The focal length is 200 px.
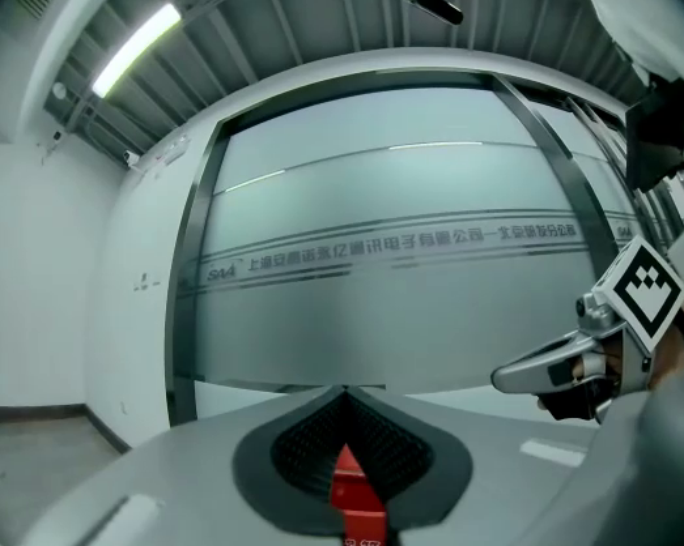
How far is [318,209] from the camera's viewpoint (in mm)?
866

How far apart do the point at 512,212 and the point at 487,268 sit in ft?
0.998

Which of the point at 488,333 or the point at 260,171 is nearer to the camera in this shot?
the point at 488,333

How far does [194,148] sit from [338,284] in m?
1.710

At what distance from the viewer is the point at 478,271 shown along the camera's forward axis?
64.7 cm

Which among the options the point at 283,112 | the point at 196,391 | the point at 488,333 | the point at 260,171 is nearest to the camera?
the point at 488,333

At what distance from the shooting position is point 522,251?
0.624 metres

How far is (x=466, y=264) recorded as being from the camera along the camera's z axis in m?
0.664

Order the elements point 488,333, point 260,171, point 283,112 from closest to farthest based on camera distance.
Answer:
point 488,333 → point 260,171 → point 283,112

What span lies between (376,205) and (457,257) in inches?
15.23

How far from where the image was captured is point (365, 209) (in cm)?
81.4

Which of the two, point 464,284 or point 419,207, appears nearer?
point 464,284

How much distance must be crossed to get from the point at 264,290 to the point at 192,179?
0.952 m

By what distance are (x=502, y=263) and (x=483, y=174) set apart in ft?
1.412

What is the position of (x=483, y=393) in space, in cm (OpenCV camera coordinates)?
(49.7, 41.6, 52.8)

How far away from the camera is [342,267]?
0.766 metres

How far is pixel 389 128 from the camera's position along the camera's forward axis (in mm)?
927

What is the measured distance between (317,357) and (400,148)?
1.021 meters

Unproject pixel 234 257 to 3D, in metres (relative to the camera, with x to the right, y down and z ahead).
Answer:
(-0.525, -0.079, 0.903)

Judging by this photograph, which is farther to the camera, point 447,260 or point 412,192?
point 412,192

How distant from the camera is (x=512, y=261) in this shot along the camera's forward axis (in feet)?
2.046

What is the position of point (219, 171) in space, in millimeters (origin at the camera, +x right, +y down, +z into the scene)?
(-828, -701, 1151)

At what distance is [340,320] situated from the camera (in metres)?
0.710
